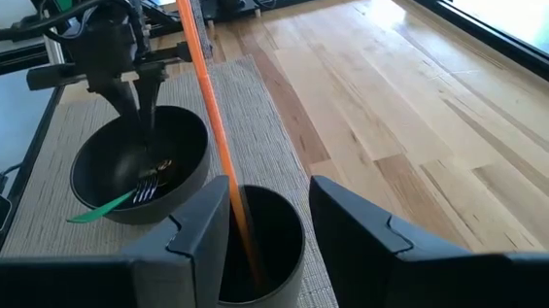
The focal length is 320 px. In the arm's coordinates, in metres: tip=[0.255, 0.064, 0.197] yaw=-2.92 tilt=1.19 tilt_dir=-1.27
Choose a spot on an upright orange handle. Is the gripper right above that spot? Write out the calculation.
Upright orange handle: pixel (209, 94)
Going straight down, the gripper lands at: (297, 283)
Gap right in the image: about -0.036 m
Gap up in the image: about 0.087 m
Image right, in the arm's axes = (cos(yaw), sin(yaw)) = (cos(-2.92), sin(-2.92)) = (-0.976, -0.220)
Image up, in the arm's axes = (-sin(yaw), cos(yaw)) = (0.220, -0.976)
Move = gap right * image right + gap up * image up = -0.036 * (-0.976, -0.220) + 0.087 * (0.220, -0.976) = (0.054, -0.077) m
Goal = tip + move = (0.255, 0.064) + (0.054, -0.077) = (0.309, -0.013) m
Distance to move = sqrt(0.054^2 + (-0.077)^2) = 0.094 m
Lined up (within 0.02 m)? 0.094 >= 0.02, so no
